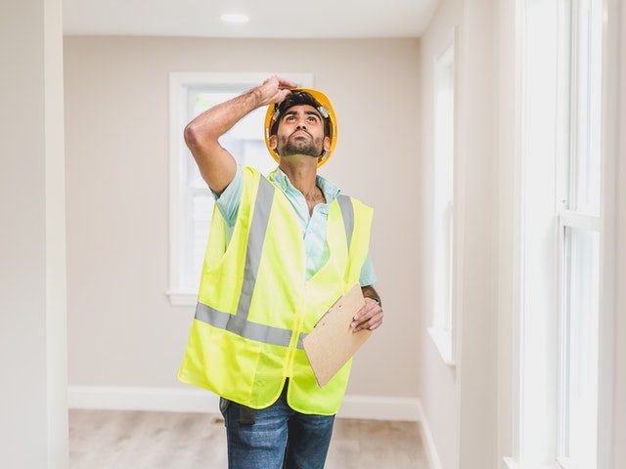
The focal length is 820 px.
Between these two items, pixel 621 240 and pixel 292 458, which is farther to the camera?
pixel 292 458

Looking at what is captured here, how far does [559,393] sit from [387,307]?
3.03 metres

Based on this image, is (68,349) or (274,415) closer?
(274,415)

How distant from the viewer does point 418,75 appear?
529cm

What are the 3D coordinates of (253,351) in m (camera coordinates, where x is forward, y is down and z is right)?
(2.11, 0.30, -0.15)

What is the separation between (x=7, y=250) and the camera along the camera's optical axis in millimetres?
2617

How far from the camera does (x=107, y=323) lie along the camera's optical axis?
550cm

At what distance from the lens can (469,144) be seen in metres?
2.87

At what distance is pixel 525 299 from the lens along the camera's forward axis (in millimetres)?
2359

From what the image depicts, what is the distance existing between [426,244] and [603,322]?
3.34m

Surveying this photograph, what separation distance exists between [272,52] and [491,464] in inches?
130

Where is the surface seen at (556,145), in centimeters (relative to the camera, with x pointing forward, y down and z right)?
(232, -25, 69)

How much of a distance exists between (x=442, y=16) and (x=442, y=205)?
1006mm

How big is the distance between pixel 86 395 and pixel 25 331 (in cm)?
306

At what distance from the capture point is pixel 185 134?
2039 mm

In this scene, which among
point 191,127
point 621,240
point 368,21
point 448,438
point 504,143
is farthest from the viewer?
point 368,21

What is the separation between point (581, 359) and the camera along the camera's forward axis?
2217 mm

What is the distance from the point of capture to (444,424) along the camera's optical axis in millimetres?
3961

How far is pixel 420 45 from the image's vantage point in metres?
5.25

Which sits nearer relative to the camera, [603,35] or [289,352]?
[603,35]

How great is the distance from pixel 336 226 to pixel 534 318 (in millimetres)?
637

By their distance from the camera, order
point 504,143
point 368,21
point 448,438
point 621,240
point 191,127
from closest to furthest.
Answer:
point 621,240 → point 191,127 → point 504,143 → point 448,438 → point 368,21

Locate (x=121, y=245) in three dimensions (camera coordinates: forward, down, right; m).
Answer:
(5.46, 0.08, -1.28)
